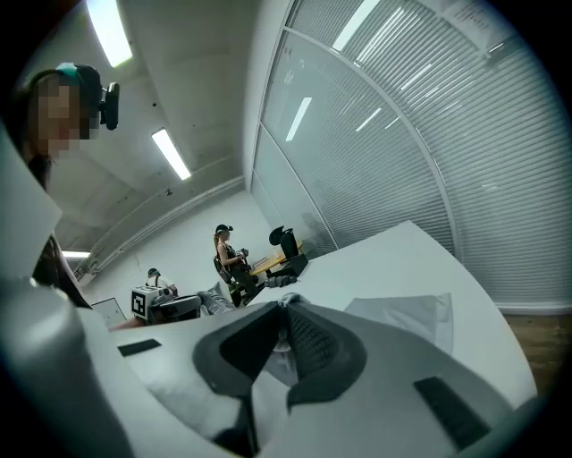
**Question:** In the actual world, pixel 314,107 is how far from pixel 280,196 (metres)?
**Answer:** That's roughly 1.363 metres.

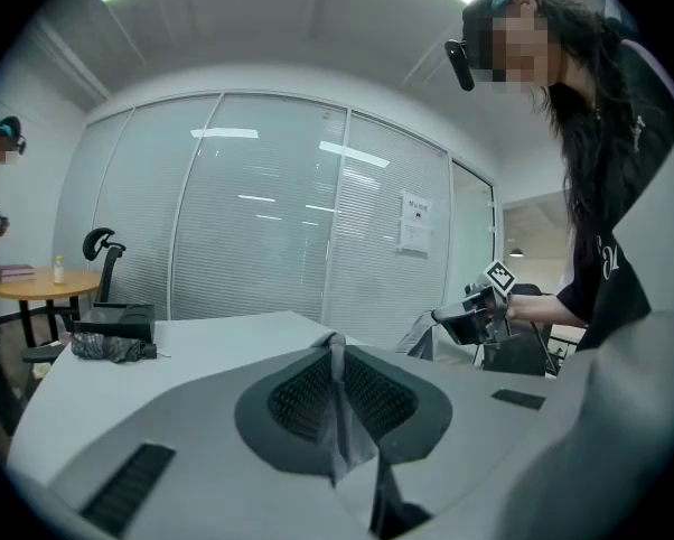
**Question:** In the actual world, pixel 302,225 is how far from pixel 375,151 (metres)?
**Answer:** That's roughly 0.862 metres.

